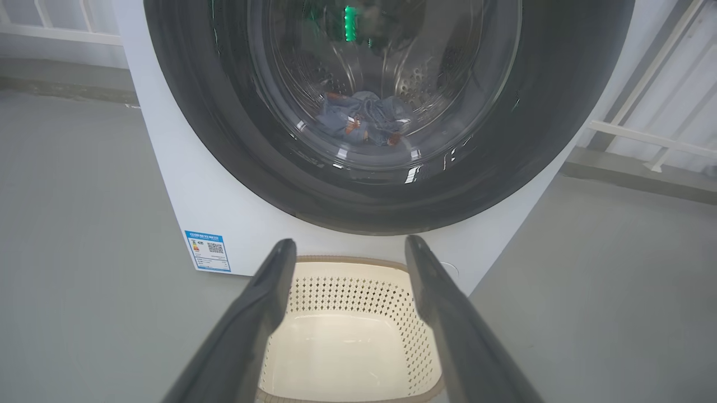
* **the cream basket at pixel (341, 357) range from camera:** 45.2 centimeters
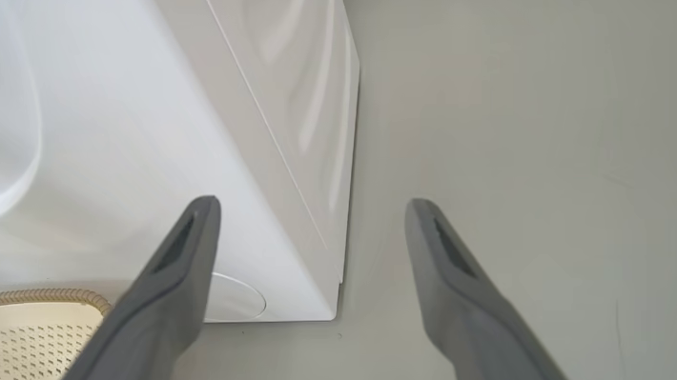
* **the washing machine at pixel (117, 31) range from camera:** 19.9 centimeters
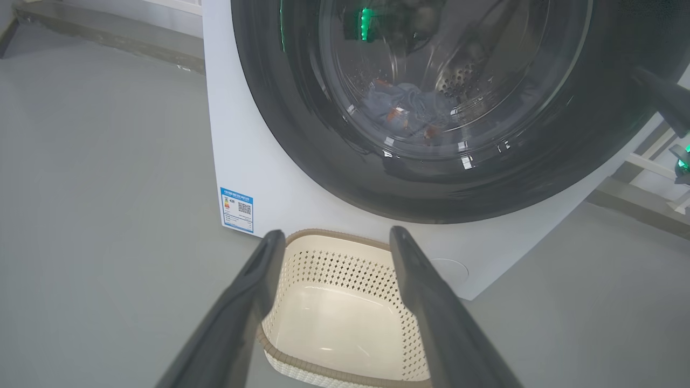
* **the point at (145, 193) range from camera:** 55.8 centimeters
